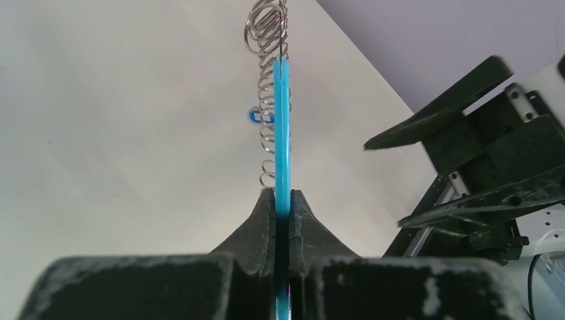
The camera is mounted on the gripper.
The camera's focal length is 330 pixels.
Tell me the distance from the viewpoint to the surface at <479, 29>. Estimated at 25.7 inches.
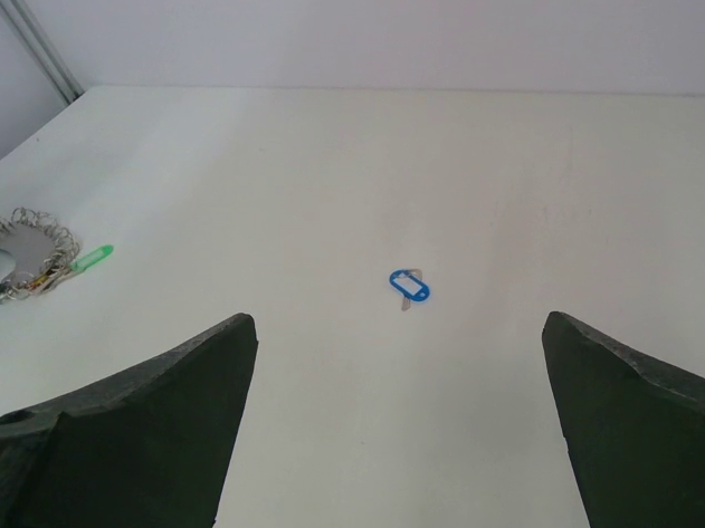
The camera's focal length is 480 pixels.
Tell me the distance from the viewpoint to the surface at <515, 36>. Estimated at 25.1 inches.
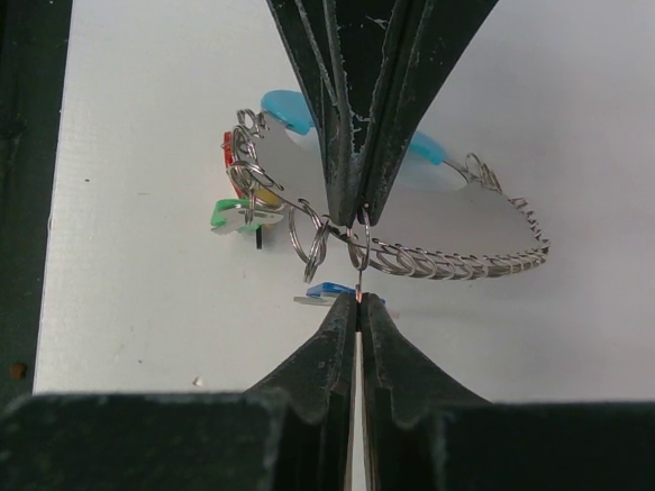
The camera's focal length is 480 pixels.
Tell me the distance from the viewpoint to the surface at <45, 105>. Estimated at 10.1 inches.
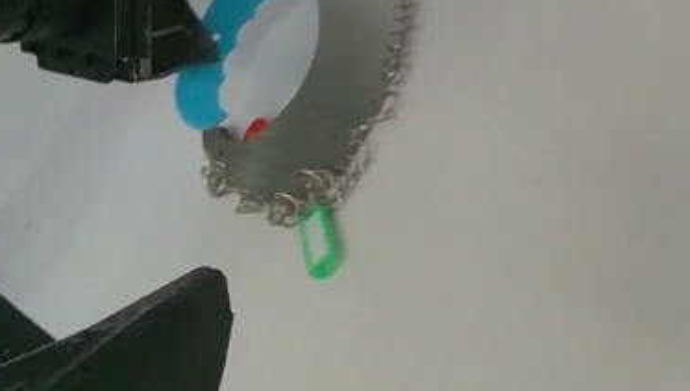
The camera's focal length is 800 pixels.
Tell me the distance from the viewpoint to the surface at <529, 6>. Estimated at 18.4 inches.
